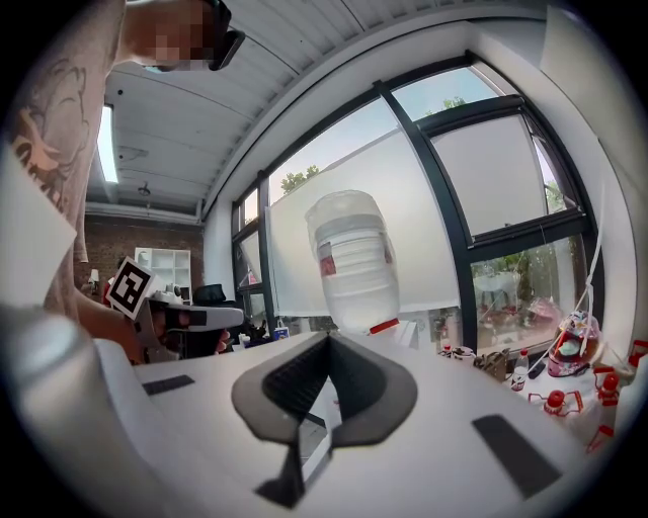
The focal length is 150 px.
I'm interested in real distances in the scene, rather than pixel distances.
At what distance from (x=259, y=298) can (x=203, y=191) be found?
2201 mm

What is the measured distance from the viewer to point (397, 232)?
884 millimetres

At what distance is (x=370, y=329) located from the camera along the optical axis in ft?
1.31

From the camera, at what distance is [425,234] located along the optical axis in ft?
2.58

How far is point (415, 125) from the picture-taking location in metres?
0.72

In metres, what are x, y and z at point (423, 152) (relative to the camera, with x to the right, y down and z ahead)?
(0.552, -0.609, 0.708)

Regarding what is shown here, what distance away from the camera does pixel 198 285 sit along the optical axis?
2366mm

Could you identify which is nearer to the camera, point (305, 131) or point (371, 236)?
point (371, 236)

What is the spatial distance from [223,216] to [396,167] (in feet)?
8.07

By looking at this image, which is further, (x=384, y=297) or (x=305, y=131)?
(x=305, y=131)

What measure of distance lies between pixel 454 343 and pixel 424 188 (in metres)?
1.02

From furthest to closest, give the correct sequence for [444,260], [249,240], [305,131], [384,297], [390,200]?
[249,240]
[305,131]
[390,200]
[444,260]
[384,297]

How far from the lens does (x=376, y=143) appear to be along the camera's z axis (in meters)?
0.95

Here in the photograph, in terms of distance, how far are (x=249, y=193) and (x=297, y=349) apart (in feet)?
8.25

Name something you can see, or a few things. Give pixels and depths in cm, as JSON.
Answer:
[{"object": "bottle", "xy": [354, 257], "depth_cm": 42.3}]

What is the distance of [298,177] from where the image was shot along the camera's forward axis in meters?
1.45

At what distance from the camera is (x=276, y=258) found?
5.218ft

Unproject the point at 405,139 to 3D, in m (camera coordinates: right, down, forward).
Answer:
(0.523, -0.803, 0.831)
